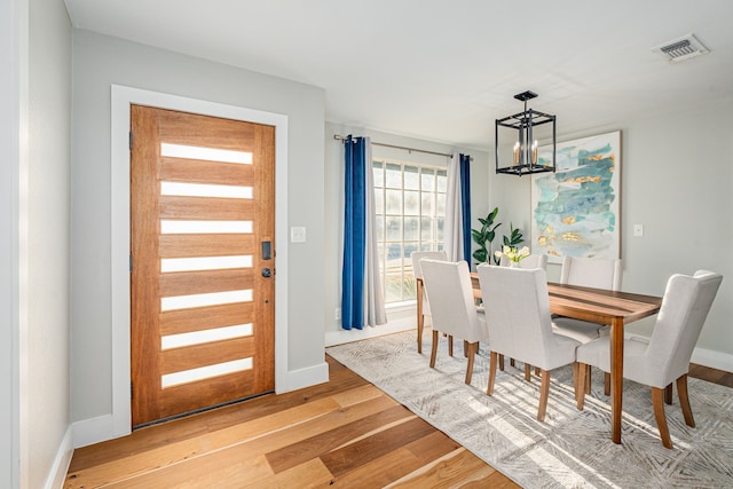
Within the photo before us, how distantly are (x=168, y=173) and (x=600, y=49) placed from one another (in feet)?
9.44

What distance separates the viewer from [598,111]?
350cm

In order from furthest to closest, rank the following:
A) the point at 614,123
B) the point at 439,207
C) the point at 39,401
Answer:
the point at 439,207
the point at 614,123
the point at 39,401

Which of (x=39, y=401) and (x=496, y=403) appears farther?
(x=496, y=403)

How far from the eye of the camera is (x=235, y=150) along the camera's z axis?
2551mm

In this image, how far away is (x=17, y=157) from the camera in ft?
3.95

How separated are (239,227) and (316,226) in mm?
607

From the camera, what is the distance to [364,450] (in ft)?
6.70

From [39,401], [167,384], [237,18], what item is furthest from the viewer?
[167,384]

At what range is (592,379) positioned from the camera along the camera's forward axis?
2980 mm

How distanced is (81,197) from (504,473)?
9.07ft

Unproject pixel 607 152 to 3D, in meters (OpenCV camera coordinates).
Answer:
(2.64, -1.01, 3.93)

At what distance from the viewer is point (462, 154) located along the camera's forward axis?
4.82 meters

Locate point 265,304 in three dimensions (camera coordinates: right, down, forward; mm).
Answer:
(-762, 448, 2697)

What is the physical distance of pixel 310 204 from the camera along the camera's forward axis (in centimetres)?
288

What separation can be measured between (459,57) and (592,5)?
796 millimetres

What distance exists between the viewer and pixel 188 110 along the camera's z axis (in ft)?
7.77

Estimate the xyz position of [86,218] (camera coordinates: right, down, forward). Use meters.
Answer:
(-1.63, -0.15, 2.08)

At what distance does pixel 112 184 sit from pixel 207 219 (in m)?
0.56

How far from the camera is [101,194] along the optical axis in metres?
2.12

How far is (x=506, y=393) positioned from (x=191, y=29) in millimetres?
3219

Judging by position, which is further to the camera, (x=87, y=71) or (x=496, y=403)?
(x=496, y=403)

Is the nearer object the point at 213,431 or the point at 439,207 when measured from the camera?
the point at 213,431
